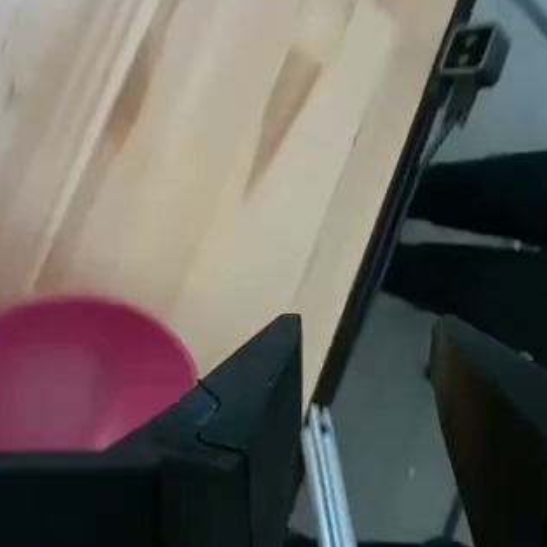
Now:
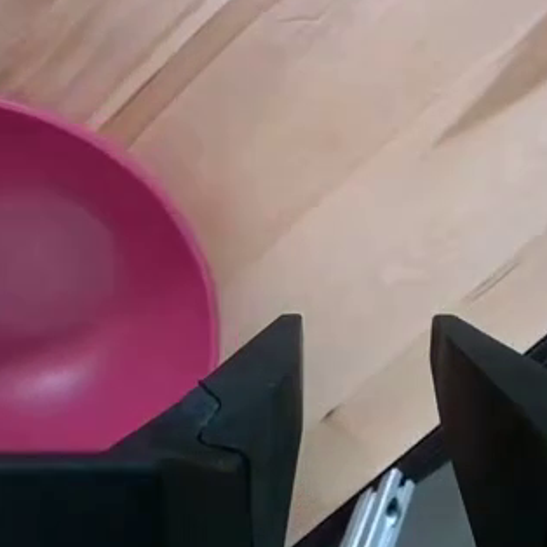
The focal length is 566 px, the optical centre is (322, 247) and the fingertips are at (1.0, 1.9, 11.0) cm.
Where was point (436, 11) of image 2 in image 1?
[209, 120]
